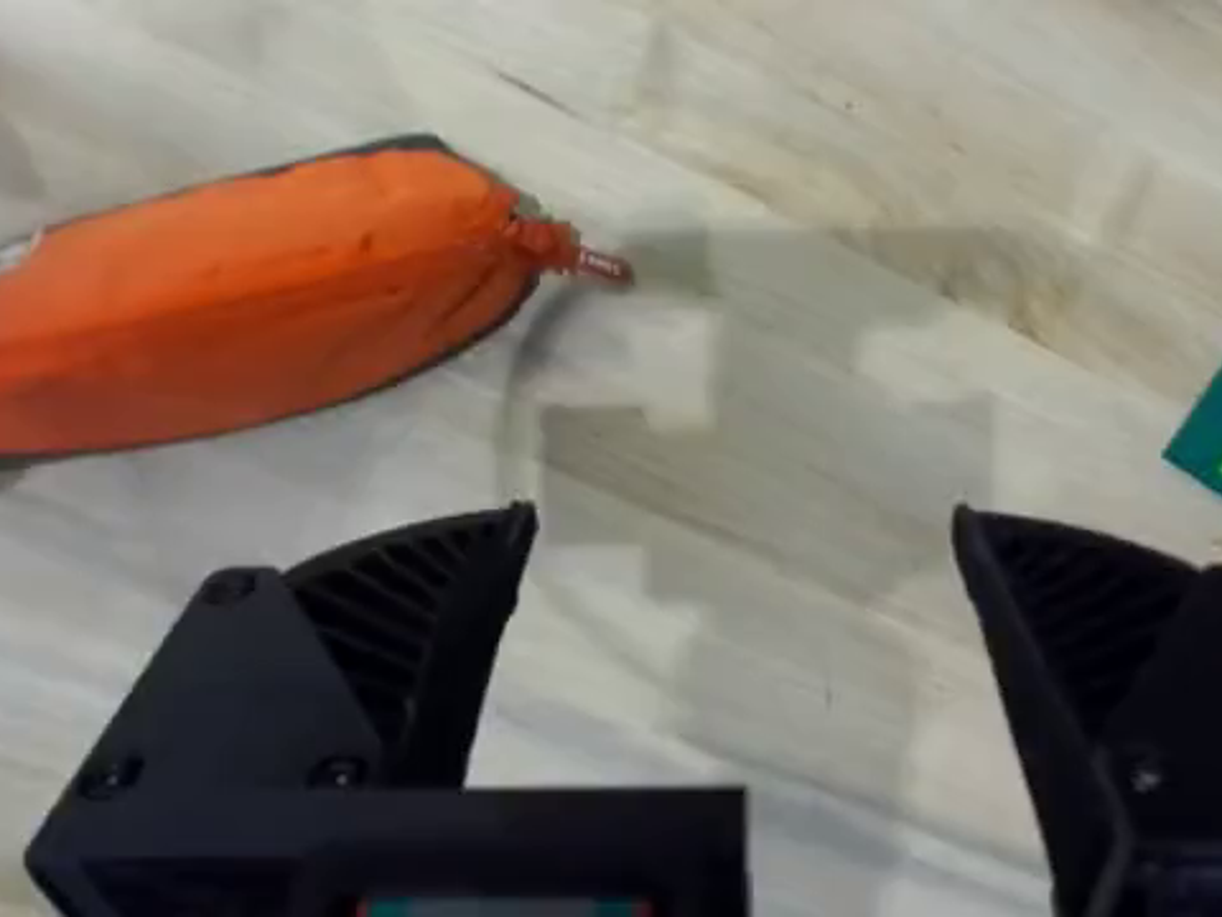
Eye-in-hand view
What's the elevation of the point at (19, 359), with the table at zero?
Approx. 8.8 centimeters
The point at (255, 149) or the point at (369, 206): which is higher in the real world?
The point at (369, 206)
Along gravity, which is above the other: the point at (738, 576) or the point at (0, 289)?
The point at (0, 289)
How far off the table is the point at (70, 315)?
Approx. 9.4 centimeters
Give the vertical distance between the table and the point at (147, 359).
Approx. 8.4 centimeters
